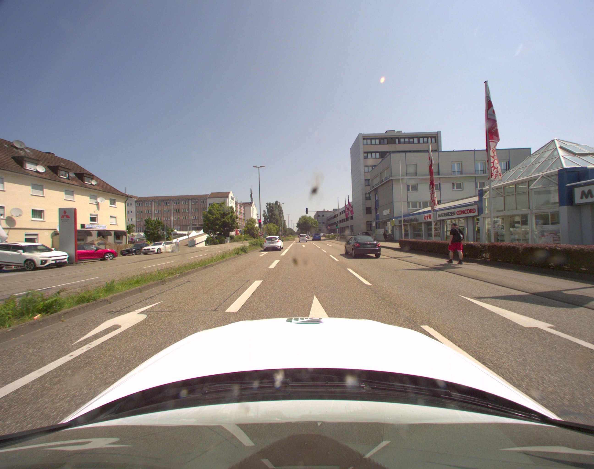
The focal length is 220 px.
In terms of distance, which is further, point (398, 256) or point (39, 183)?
point (39, 183)

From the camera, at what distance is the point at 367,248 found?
41.2ft

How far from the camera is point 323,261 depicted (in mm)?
12170

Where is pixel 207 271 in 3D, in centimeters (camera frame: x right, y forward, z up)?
(-402, 953, -163)

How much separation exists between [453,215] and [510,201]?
4267 millimetres

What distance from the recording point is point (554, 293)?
5.10 meters

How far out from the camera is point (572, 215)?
12.2 meters

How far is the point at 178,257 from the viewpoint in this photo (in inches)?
788

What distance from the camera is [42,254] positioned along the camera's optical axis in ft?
48.3

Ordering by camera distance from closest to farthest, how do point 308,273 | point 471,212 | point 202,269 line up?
1. point 308,273
2. point 202,269
3. point 471,212

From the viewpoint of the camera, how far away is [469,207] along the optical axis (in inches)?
759

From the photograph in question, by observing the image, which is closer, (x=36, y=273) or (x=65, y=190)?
(x=36, y=273)

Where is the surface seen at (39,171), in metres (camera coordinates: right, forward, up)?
(-30.70, 26.03, 7.10)

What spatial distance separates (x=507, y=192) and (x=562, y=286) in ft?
44.9

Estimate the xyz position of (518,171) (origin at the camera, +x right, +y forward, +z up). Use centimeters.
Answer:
(1633, 1669, 455)

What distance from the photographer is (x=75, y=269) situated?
550 inches

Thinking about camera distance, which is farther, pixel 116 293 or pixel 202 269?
pixel 202 269

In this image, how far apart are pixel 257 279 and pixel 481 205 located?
63.2 feet

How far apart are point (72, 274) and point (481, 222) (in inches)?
1076

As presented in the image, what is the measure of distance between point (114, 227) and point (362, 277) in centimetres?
4277

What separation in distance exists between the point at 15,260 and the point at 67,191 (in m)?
20.0

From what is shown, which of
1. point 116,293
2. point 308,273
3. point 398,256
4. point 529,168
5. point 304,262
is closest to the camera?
point 116,293

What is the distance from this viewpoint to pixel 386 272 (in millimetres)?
8518
